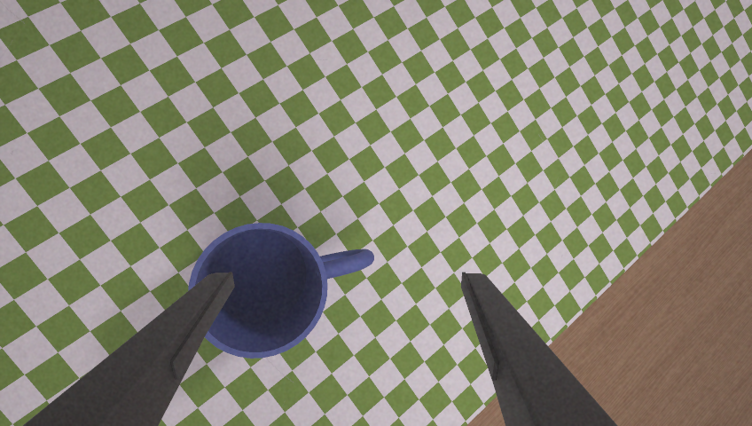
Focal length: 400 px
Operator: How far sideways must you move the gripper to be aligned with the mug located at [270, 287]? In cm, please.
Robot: left: 6.6 cm
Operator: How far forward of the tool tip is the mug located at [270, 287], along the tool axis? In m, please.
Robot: ~0.135 m
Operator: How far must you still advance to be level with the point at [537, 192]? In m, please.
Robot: ~0.230 m
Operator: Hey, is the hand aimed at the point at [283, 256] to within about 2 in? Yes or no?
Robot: no
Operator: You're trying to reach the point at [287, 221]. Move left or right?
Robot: left
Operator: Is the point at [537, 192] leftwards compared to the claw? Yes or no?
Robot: no
